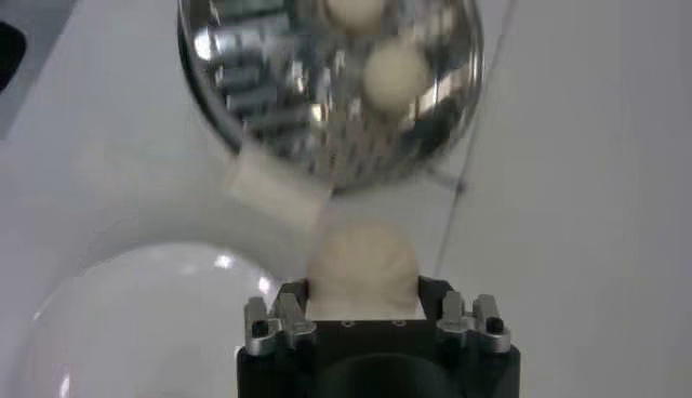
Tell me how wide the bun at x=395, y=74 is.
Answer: around 69 mm
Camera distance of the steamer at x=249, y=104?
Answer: around 343 mm
